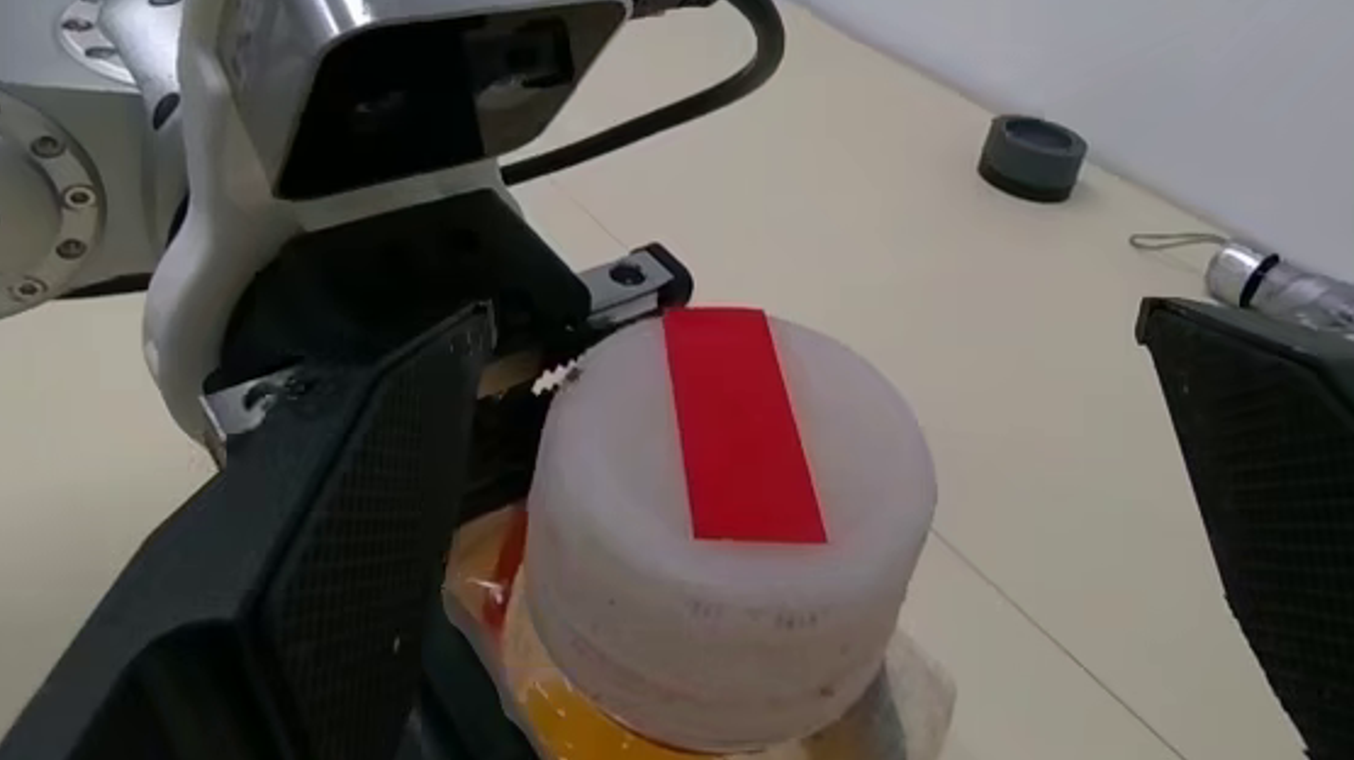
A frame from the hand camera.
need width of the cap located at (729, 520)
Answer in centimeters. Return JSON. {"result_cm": 4}
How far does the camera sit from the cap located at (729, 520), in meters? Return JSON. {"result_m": 0.09}
